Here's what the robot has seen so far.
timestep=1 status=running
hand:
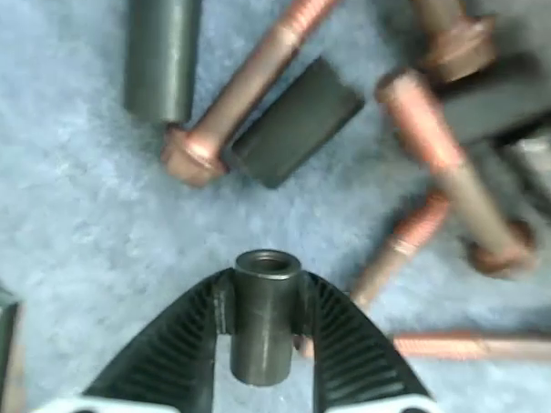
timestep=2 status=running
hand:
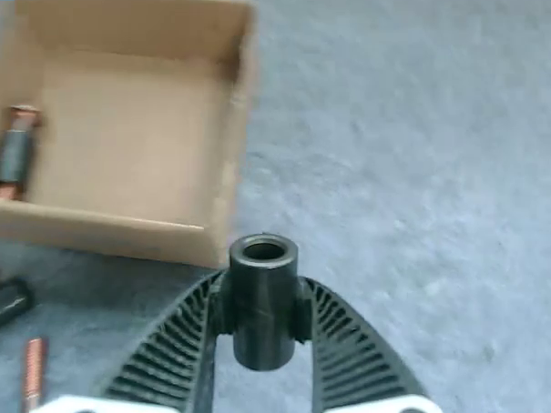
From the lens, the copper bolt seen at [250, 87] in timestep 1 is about 105 mm away.
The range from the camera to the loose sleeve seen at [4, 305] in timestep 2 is 213 mm.
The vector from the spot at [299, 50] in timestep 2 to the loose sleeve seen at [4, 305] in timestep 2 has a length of 243 mm.
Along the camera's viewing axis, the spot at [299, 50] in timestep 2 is 301 mm out.
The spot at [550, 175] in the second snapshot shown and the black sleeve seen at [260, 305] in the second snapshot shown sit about 232 mm from each other.
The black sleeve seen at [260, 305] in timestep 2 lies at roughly 111 mm from the camera.
